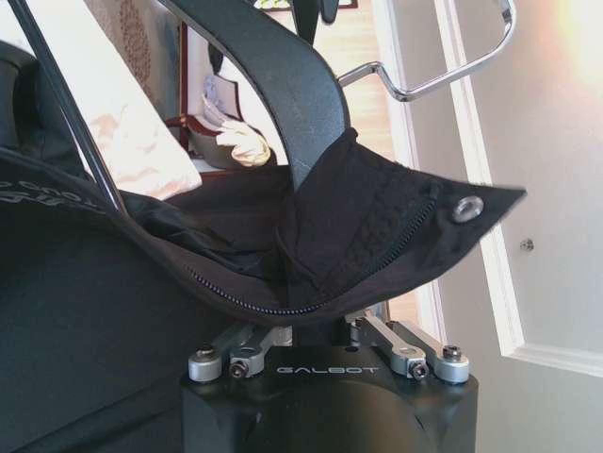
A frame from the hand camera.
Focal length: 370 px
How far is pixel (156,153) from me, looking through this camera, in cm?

122.9 cm

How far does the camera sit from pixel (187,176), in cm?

158.6 cm

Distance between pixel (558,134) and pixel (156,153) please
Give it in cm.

219.2 cm

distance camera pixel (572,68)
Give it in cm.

198.7 cm

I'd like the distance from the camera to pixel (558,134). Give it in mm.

2117 mm

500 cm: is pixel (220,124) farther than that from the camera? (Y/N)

N

